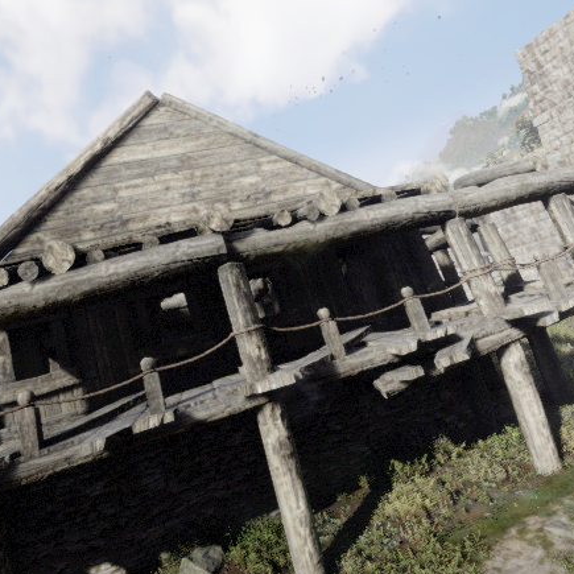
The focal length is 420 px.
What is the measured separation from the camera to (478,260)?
724cm

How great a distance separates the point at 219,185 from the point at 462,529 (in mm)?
7718

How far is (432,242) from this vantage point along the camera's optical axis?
12350mm

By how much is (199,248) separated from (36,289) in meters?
2.22

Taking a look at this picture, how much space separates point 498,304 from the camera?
7.05 meters

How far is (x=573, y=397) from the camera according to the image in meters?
9.75

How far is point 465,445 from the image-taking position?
8.20m

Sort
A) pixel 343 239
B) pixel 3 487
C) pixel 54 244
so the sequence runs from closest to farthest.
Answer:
pixel 3 487 → pixel 54 244 → pixel 343 239

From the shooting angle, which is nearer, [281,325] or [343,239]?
[343,239]

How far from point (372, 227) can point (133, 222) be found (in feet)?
16.0

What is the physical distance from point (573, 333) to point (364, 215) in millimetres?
13718

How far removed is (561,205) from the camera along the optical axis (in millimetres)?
7928

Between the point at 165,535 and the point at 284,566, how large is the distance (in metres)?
2.26

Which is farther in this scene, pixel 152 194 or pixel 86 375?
pixel 152 194

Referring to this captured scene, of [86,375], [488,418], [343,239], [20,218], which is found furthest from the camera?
[488,418]

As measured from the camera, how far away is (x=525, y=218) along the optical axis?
66.2 ft

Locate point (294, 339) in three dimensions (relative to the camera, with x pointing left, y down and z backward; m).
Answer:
(-0.18, 1.10, -8.67)

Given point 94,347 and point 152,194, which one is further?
point 152,194

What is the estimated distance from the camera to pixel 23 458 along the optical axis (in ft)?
17.1

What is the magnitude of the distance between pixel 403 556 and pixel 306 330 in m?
4.47

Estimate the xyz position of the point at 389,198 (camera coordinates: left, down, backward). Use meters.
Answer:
(-1.84, -1.55, -7.47)

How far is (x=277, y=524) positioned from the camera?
693cm

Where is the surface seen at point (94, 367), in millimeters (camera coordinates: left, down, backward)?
(3477, 1475, -7784)
